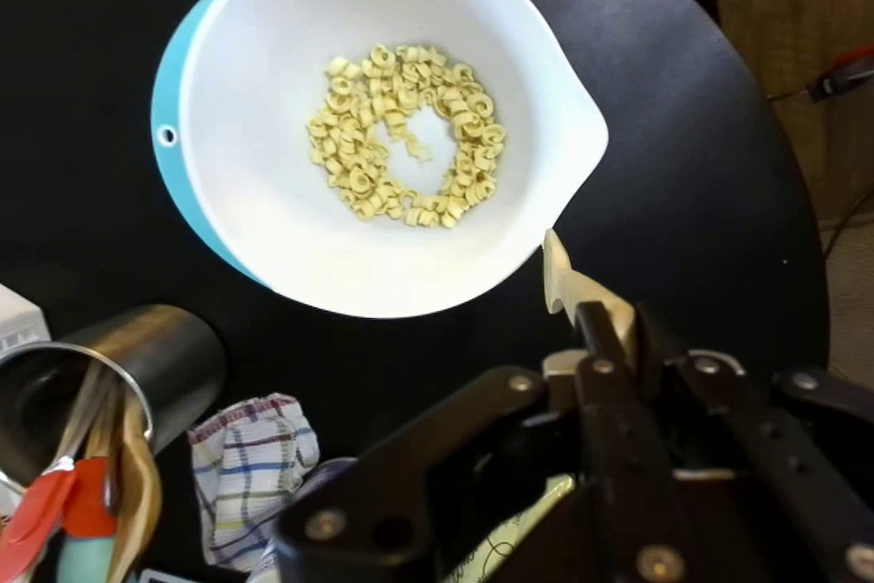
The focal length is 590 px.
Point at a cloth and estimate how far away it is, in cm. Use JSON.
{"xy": [252, 444], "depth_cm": 64.7}
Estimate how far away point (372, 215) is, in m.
0.581
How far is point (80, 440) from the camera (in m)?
0.507
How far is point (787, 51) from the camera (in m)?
1.325
